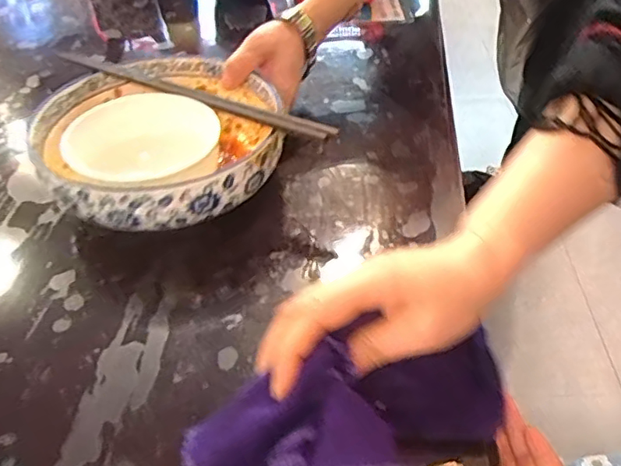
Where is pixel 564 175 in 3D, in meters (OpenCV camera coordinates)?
(0.151, -0.034, 0.316)

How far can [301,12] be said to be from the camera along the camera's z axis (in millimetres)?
534

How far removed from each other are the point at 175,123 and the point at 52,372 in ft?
0.673

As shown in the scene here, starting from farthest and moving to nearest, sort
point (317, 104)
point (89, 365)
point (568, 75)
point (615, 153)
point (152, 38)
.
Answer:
point (152, 38)
point (317, 104)
point (89, 365)
point (568, 75)
point (615, 153)

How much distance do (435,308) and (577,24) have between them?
0.973 m

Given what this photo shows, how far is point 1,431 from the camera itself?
34.3 centimetres

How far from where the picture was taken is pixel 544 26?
1.051 m

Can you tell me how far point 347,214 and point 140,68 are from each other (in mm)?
233

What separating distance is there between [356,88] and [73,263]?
33.2 cm

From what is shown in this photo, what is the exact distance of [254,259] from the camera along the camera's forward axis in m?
0.438

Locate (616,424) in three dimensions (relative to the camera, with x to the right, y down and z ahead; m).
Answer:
(0.669, 0.419, 1.153)

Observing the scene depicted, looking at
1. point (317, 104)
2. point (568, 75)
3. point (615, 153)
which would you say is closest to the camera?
point (615, 153)

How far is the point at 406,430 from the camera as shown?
1.045 ft

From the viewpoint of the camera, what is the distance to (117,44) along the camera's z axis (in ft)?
3.104

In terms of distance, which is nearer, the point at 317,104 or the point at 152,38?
the point at 317,104

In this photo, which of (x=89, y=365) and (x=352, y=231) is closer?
(x=89, y=365)

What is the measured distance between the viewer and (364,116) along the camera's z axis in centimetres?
56.6

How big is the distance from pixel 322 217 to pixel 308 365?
20.4cm

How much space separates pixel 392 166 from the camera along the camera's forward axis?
51.0 centimetres

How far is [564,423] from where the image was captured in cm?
116.8

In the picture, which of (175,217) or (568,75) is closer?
(568,75)

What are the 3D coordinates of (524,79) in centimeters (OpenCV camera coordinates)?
(48.3, -34.7, 120.4)

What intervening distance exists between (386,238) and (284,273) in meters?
0.087
